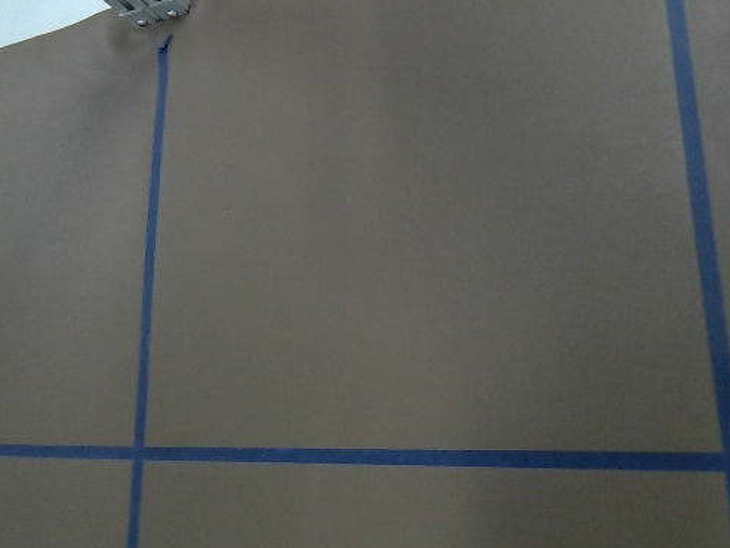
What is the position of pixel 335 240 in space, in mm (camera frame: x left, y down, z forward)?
(21, -24, 489)

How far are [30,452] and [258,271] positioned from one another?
0.25 meters

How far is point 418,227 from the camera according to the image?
0.47 m

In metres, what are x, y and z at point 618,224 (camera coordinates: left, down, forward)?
(-0.152, -0.030, 0.420)

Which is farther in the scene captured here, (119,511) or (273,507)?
(119,511)

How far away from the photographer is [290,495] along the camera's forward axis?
0.46m

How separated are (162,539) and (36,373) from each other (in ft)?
0.62

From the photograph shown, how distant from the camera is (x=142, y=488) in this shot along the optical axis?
0.50 m

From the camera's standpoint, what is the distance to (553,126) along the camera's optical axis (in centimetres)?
44.9

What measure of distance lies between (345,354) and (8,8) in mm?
723

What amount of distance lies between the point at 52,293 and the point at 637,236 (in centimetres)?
46.5

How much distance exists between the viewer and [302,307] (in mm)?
487

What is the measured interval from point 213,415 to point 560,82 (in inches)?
13.07

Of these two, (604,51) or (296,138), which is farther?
(296,138)

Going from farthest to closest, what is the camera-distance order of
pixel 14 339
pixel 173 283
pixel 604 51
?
pixel 14 339
pixel 173 283
pixel 604 51

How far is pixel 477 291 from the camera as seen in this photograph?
1.452 feet

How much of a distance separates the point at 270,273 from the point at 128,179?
0.17 m

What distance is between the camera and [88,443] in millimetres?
531

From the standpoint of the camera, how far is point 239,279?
0.51m

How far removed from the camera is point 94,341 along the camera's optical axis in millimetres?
551

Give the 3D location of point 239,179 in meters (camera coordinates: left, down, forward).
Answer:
(0.099, -0.074, 0.533)

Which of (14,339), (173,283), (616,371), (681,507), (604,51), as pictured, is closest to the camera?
(681,507)

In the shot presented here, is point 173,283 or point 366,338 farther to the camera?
point 173,283
